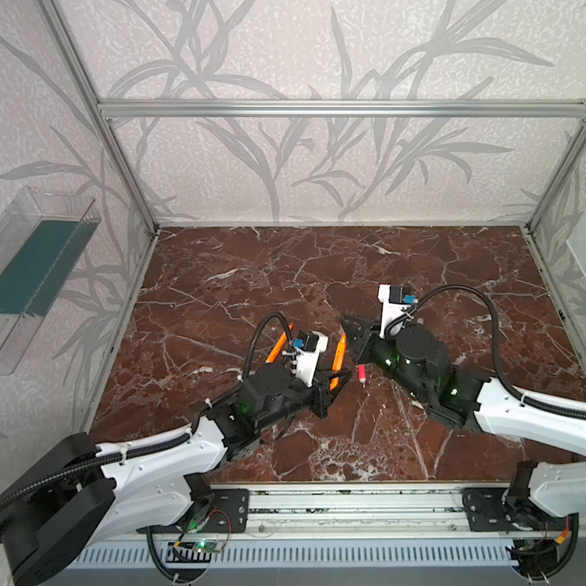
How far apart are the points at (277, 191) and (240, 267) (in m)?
0.25
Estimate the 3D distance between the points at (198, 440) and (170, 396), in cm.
38.2
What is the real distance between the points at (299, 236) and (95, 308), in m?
0.57
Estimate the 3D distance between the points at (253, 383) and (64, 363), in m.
0.54
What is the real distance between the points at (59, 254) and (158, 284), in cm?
42.8
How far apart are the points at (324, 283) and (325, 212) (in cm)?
26.3
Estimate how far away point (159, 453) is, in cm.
50.7
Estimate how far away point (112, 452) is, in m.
0.47
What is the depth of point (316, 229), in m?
1.23
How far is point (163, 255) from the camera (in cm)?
116.5
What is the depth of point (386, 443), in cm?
83.6
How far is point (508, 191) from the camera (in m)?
1.20
